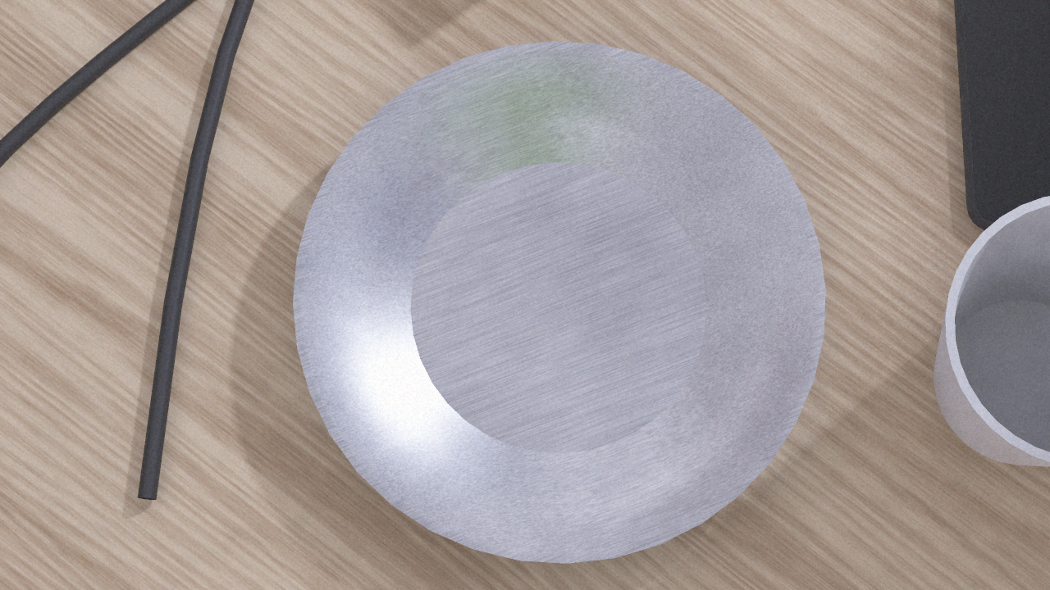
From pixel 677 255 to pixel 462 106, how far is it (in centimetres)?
9.4

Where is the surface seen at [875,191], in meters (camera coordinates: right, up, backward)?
(0.127, 0.038, -0.839)

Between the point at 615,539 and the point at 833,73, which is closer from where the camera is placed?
the point at 615,539

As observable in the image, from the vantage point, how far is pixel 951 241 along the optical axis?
2.741 ft

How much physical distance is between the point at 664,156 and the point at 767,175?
0.126 feet

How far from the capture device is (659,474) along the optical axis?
80.7 cm

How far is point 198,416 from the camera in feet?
2.702

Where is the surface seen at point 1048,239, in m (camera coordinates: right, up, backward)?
(0.174, 0.018, -0.769)

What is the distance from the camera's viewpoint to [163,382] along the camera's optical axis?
819mm

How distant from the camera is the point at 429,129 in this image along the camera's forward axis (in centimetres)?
82.8

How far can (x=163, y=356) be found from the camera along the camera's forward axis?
0.821m

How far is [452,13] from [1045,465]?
27.2 centimetres

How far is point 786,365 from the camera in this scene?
0.808 meters

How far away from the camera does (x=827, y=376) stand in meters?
0.826

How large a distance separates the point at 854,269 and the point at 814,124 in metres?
0.056
